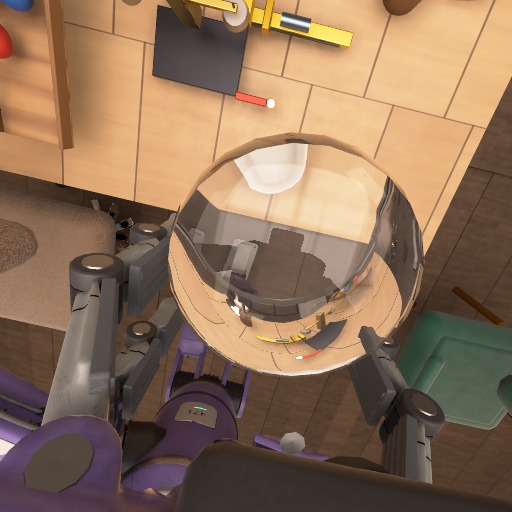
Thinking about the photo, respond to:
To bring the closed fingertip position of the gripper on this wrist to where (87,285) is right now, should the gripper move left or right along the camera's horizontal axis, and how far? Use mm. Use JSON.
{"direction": "left", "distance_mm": 52}

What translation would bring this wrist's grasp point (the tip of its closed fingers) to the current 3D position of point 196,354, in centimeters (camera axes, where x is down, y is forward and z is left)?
(32.4, 83.9, 21.6)

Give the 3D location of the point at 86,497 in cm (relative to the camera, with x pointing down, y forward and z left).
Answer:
(3.0, 3.4, 2.1)

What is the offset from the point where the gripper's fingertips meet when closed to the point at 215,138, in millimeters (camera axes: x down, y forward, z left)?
(-298, 483, 96)

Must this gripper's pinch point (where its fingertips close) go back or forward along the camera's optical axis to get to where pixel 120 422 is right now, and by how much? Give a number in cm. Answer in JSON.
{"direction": "forward", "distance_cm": 36.5}

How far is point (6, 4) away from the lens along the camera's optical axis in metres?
0.409

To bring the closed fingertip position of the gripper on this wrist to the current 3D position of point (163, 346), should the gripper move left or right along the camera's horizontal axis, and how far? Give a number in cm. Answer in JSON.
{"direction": "left", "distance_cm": 5.3}

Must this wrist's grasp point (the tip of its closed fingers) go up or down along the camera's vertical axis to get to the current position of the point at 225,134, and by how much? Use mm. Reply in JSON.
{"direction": "up", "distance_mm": 305}

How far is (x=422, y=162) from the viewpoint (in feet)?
2.064

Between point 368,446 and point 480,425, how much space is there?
1.140 metres

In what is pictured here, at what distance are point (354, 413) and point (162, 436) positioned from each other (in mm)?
1921

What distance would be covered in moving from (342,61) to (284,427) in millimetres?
2295

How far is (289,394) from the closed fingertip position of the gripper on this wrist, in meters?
2.086

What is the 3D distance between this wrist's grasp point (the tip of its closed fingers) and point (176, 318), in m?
0.049

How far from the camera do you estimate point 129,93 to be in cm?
61.2

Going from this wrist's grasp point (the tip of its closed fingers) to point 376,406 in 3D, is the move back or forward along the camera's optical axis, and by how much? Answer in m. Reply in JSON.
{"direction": "back", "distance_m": 0.045}

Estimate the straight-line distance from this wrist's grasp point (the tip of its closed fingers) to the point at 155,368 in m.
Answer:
0.062

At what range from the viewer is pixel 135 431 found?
0.507 m

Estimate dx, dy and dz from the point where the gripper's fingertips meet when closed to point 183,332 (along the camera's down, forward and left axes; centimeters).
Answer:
(25.0, 85.4, 26.7)

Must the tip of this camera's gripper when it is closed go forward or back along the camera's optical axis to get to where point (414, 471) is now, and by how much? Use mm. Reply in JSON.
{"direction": "back", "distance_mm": 75}
